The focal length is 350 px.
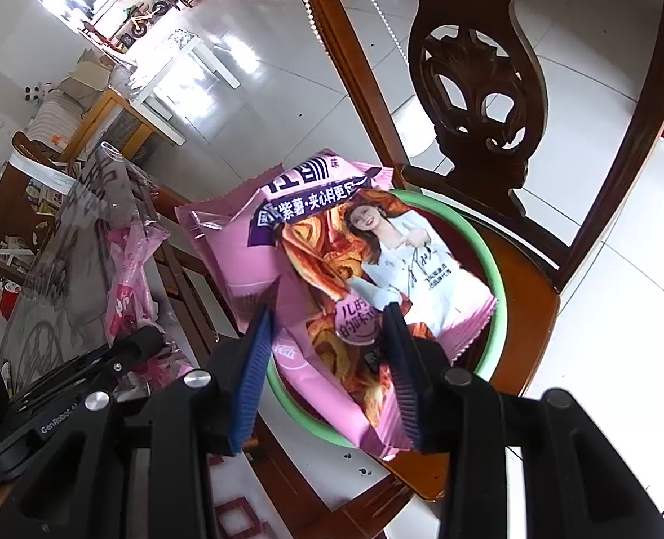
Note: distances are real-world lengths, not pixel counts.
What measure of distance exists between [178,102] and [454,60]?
2538mm

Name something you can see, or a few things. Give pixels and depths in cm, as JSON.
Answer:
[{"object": "snack pack", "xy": [363, 277], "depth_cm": 12.3}, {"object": "chair", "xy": [510, 259], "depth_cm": 50.6}]

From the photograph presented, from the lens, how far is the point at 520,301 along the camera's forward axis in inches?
18.82

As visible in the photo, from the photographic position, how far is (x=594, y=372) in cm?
68.4

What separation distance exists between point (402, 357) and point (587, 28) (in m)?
1.706

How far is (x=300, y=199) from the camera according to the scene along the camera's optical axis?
0.133m

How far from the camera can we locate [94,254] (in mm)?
465

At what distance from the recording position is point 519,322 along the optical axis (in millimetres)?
468

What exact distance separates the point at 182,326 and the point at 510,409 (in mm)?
361

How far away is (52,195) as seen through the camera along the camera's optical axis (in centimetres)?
134.2

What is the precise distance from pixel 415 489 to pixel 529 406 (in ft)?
1.604

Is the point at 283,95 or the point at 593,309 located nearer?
the point at 593,309

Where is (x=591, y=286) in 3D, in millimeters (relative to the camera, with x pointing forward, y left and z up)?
(749, -698, -71)

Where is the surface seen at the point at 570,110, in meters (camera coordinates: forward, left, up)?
(0.893, -0.830, 0.517)

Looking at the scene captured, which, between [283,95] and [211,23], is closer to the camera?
[283,95]

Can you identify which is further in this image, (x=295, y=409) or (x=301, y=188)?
(x=295, y=409)

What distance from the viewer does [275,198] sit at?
130 mm

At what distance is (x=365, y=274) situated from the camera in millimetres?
124
